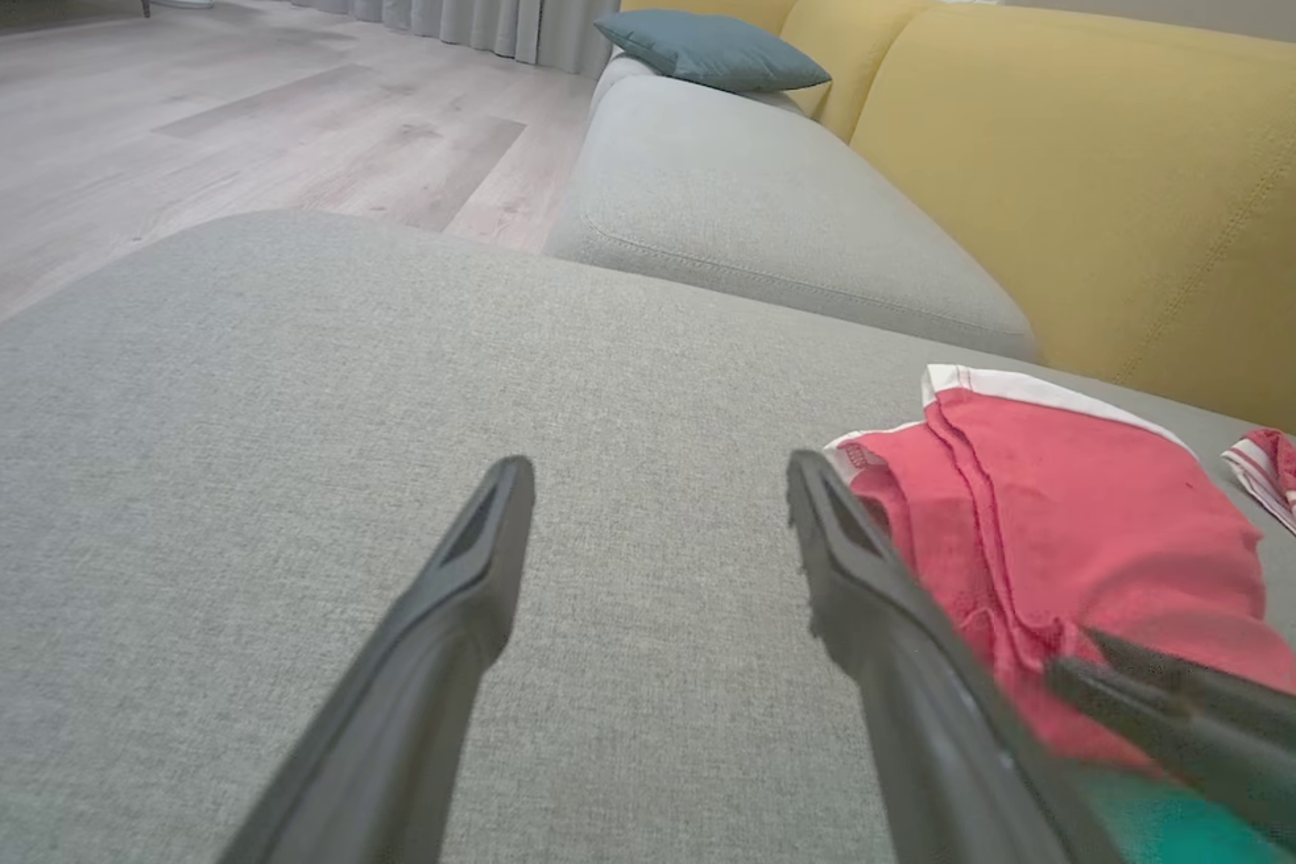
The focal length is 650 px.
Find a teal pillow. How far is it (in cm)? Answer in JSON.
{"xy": [712, 50], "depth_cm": 158.5}
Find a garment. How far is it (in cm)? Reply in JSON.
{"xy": [1063, 523], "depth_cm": 22.5}
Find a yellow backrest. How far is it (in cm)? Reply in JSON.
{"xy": [1216, 193], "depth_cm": 59.9}
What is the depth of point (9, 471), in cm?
21.6
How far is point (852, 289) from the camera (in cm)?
67.6
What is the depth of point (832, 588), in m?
0.08
